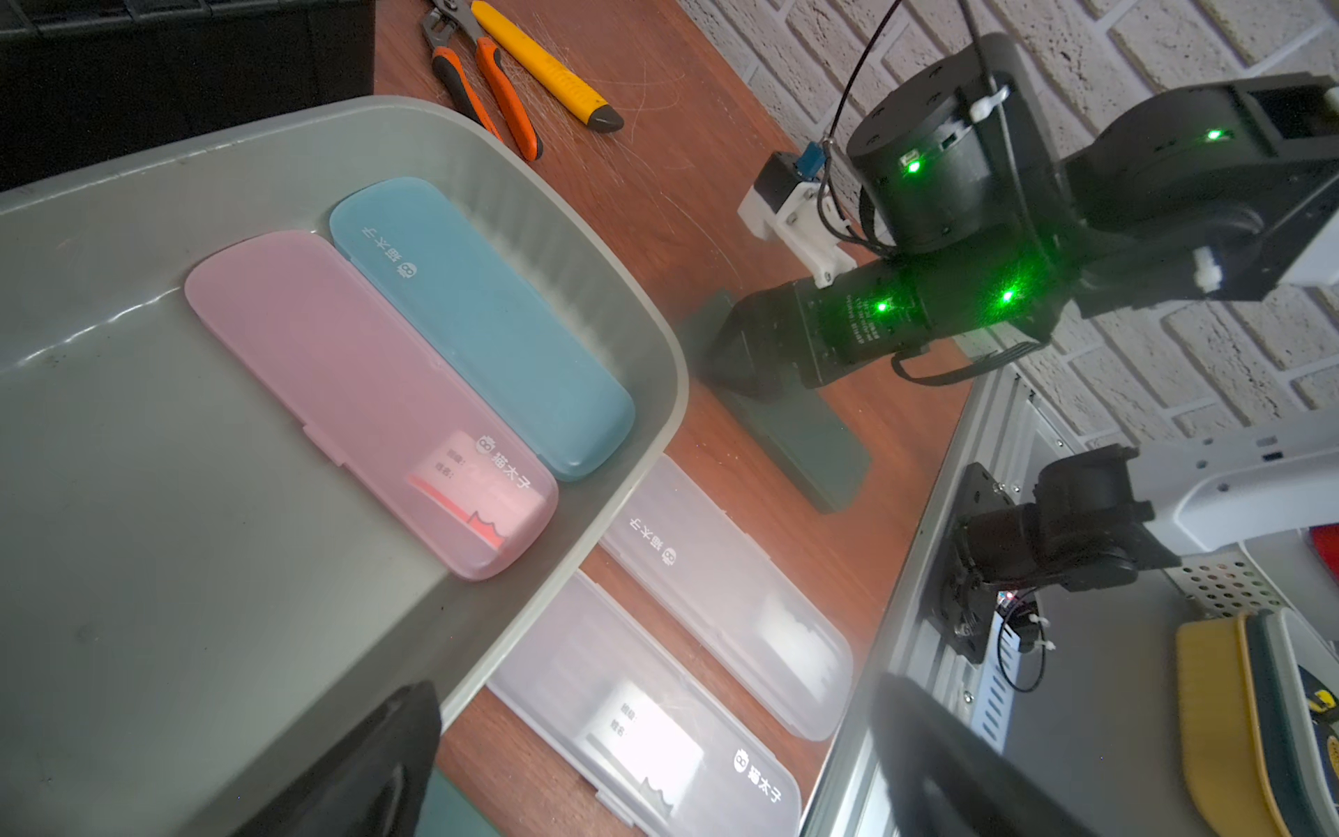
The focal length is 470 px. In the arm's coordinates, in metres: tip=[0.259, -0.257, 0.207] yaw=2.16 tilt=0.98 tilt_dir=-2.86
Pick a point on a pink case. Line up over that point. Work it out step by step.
Pink case: pixel (383, 405)
Where the gripper would land: (512, 679)
Offset right in the picture ≈ -0.089 m
Offset up in the picture ≈ 0.127 m
Picture right, in the arm's axes = (cos(yaw), sin(yaw)) = (cos(2.16), sin(2.16)) = (-0.556, 0.831)
Picture up, in the arm's axes = (-sin(yaw), cos(yaw)) = (-0.831, -0.556)
Move = offset right * picture right + offset up * picture up = -0.089 * (-0.556, 0.831) + 0.127 * (-0.831, -0.556) = (-0.056, -0.145) m
New position = tip + move = (0.259, -0.257) + (-0.056, -0.145) = (0.203, -0.402) m
Length of the move = sqrt((-0.056)^2 + (-0.145)^2) = 0.155 m
Lined up already (within 0.02 m)? 0.155 >= 0.02, so no
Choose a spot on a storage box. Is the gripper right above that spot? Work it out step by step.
Storage box: pixel (225, 602)
Where the gripper would land: (512, 679)
Offset right in the picture ≈ -0.132 m
Offset up in the picture ≈ 0.029 m
Picture right, in the arm's axes = (cos(yaw), sin(yaw)) = (cos(2.16), sin(2.16)) = (-0.556, 0.831)
Picture up, in the arm's axes = (-sin(yaw), cos(yaw)) = (-0.831, -0.556)
Move = offset right * picture right + offset up * picture up = -0.132 * (-0.556, 0.831) + 0.029 * (-0.831, -0.556) = (0.049, -0.126) m
New position = tip + move = (0.259, -0.257) + (0.049, -0.126) = (0.308, -0.383) m
Length of the move = sqrt(0.049^2 + (-0.126)^2) = 0.135 m
Lined up (within 0.02 m)? 0.135 >= 0.02, so no
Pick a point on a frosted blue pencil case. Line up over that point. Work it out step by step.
Frosted blue pencil case: pixel (402, 231)
Where the gripper would land: (512, 679)
Offset right in the picture ≈ -0.104 m
Offset up in the picture ≈ 0.239 m
Picture right, in the arm's axes = (cos(yaw), sin(yaw)) = (cos(2.16), sin(2.16)) = (-0.556, 0.831)
Picture up, in the arm's axes = (-sin(yaw), cos(yaw)) = (-0.831, -0.556)
Move = offset right * picture right + offset up * picture up = -0.104 * (-0.556, 0.831) + 0.239 * (-0.831, -0.556) = (-0.141, -0.219) m
New position = tip + move = (0.259, -0.257) + (-0.141, -0.219) = (0.118, -0.476) m
Length of the move = sqrt((-0.141)^2 + (-0.219)^2) = 0.260 m
Lined up already (within 0.02 m)? 0.260 >= 0.02, so no
